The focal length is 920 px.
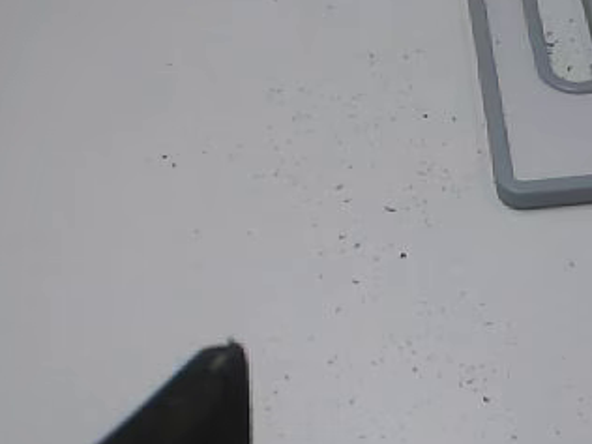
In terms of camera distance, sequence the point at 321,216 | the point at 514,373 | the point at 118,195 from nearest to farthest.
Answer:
the point at 514,373 → the point at 321,216 → the point at 118,195

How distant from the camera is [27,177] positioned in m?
0.457

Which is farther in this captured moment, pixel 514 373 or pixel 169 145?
pixel 169 145

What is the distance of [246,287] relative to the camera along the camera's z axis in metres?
0.399

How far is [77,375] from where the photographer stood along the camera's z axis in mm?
390

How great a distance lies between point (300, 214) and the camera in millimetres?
416

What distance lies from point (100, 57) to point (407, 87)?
0.541 feet

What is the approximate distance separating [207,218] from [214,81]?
86 mm

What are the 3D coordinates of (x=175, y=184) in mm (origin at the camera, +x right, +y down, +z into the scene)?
(-55, -18, 439)

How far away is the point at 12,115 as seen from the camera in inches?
19.02

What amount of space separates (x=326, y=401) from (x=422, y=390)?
3.7 centimetres

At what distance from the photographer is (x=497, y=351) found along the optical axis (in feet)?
1.183

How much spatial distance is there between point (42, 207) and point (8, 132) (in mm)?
55

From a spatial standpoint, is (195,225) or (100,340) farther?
(195,225)

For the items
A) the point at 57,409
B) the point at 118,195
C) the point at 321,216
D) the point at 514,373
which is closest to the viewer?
the point at 514,373

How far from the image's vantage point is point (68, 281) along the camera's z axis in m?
0.417

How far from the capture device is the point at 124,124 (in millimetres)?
467

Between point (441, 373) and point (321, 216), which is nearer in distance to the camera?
point (441, 373)

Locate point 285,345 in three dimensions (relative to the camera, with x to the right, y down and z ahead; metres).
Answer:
(-0.004, 0.050, 0.379)

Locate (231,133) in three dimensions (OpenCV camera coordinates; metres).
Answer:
(-0.031, -0.043, 0.451)

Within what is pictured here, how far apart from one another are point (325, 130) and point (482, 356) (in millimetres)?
141

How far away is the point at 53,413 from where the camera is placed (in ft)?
1.253
